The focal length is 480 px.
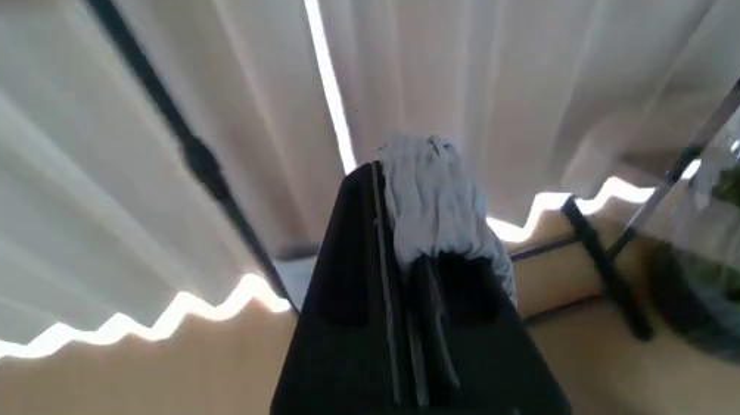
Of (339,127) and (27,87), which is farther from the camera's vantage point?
(339,127)

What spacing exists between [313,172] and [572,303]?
0.75 metres

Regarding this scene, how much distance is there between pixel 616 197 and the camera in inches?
52.30

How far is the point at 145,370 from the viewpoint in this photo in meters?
1.24

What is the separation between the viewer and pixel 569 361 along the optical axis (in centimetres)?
115.2

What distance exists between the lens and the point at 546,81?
32.89 inches

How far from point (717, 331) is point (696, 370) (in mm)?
138

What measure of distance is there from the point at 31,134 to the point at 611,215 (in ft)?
4.28

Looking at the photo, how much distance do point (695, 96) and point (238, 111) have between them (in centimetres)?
92.9

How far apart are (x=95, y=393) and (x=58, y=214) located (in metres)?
0.63

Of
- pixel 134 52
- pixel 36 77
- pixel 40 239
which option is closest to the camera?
pixel 134 52

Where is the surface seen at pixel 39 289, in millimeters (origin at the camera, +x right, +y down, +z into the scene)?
(-711, 176, 1008)

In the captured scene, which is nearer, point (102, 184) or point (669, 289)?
point (102, 184)

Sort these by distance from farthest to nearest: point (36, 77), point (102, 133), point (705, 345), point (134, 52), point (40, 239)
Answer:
point (705, 345)
point (40, 239)
point (102, 133)
point (36, 77)
point (134, 52)

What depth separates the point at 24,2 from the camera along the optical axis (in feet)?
1.66

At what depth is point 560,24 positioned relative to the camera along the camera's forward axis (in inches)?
28.79

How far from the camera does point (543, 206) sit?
4.287 feet

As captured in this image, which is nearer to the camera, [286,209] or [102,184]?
[102,184]

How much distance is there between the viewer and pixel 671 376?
1.11 m

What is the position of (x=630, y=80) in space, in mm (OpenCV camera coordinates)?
(492, -242, 919)

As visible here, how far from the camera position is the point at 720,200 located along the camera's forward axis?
812 millimetres

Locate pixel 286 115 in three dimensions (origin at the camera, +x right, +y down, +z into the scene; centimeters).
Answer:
(-13.4, -14.8, 76.5)

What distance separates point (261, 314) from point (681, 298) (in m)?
1.00
